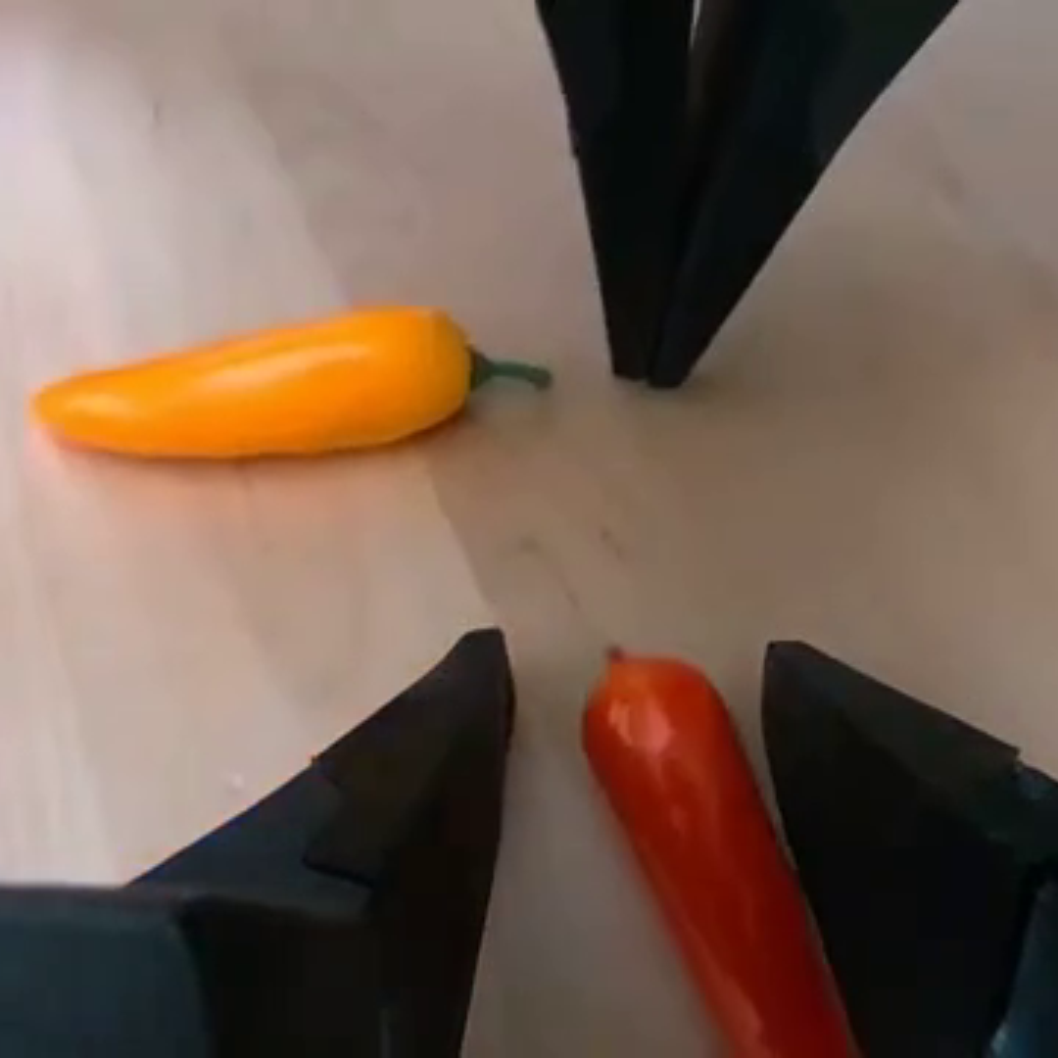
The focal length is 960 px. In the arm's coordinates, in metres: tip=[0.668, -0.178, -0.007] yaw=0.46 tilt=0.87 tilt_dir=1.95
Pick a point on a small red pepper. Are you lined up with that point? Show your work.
Small red pepper: pixel (703, 856)
Going straight down, the gripper lands at: (636, 704)
Error right in the image ≈ 0.005 m
Error up in the image ≈ -0.019 m
Image right, in the arm's axes = (cos(yaw), sin(yaw)) = (cos(0.46), sin(0.46)) = (0.896, 0.444)
Image up, in the arm's axes = (-sin(yaw), cos(yaw)) = (-0.444, 0.896)
Move = error right · image right + error up · image up = 0.005 · (0.896, 0.444) + (-0.019) · (-0.444, 0.896) = (0.013, -0.015) m
Goal = tip + move = (0.668, -0.178) + (0.013, -0.015) = (0.681, -0.193) m
Length of the move = √(0.013² + (-0.015)²) = 0.01985 m
Lined up (within 0.02 m)? 0.01985 < 0.02, so yes
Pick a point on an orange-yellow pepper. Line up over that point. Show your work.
Orange-yellow pepper: pixel (263, 386)
Going straight down, the gripper lands at: (636, 704)
Error right in the image ≈ -0.045 m
Error up in the image ≈ 0.033 m
Image right, in the arm's axes = (cos(yaw), sin(yaw)) = (cos(0.46), sin(0.46)) = (0.896, 0.444)
Image up, in the arm's axes = (-sin(yaw), cos(yaw)) = (-0.444, 0.896)
Move = error right · image right + error up · image up = -0.045 · (0.896, 0.444) + 0.033 · (-0.444, 0.896) = (-0.055, 0.010) m
Goal = tip + move = (0.668, -0.178) + (-0.055, 0.010) = (0.613, -0.168) m
Length of the move = √((-0.055)² + 0.010²) = 0.056 m
Lined up to begin with (within 0.02 m)? 0.056 ≥ 0.02, so no
